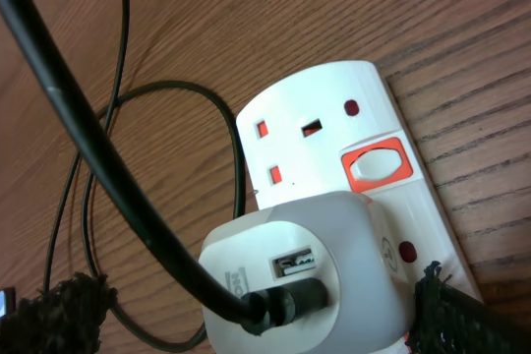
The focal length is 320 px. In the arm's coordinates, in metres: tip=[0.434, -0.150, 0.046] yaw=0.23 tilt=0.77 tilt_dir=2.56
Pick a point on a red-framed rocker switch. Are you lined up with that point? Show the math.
Red-framed rocker switch: at (377, 164)
Going straight down, the gripper lands at: (260, 292)
Gap right in the image ≈ 0.026 m
Gap up in the image ≈ 0.041 m
Image right, in the arm's axes = (cos(yaw), sin(yaw)) = (cos(0.23), sin(0.23)) = (0.974, 0.228)
Image up, in the arm's axes = (-sin(yaw), cos(yaw)) = (-0.228, 0.974)
Move = gap right × image right + gap up × image up = 0.026 × (0.974, 0.228) + 0.041 × (-0.228, 0.974) = (0.016, 0.046) m
New position = tip + move = (0.434, -0.150) + (0.016, 0.046) = (0.450, -0.104) m
Length of the move = √(0.016² + 0.046²) = 0.049 m
Lined up (within 0.02 m)? 0.049 ≥ 0.02, so no
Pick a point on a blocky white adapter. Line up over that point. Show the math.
Blocky white adapter: at (304, 265)
Going straight down, the gripper lands at: (260, 292)
Gap right in the image ≈ 0.014 m
Gap up in the image ≈ 0.009 m
Image right, in the arm's axes = (cos(yaw), sin(yaw)) = (cos(0.23), sin(0.23)) = (0.974, 0.228)
Image up, in the arm's axes = (-sin(yaw), cos(yaw)) = (-0.228, 0.974)
Move = gap right × image right + gap up × image up = 0.014 × (0.974, 0.228) + 0.009 × (-0.228, 0.974) = (0.012, 0.012) m
New position = tip + move = (0.434, -0.150) + (0.012, 0.012) = (0.446, -0.138) m
Length of the move = √(0.012² + 0.012²) = 0.017 m
Lined up before moving (within 0.02 m)? 0.017 < 0.02, so yes
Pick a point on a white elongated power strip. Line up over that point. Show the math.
White elongated power strip: at (343, 108)
Going straight down, the gripper lands at: (260, 292)
Gap right in the image ≈ 0.015 m
Gap up in the image ≈ 0.063 m
Image right, in the arm's axes = (cos(yaw), sin(yaw)) = (cos(0.23), sin(0.23)) = (0.974, 0.228)
Image up, in the arm's axes = (-sin(yaw), cos(yaw)) = (-0.228, 0.974)
Move = gap right × image right + gap up × image up = 0.015 × (0.974, 0.228) + 0.063 × (-0.228, 0.974) = (0.000, 0.065) m
New position = tip + move = (0.434, -0.150) + (0.000, 0.065) = (0.434, -0.085) m
Length of the move = √(0.000² + 0.065²) = 0.065 m
Lined up before moving (within 0.02 m)? 0.065 ≥ 0.02, so no
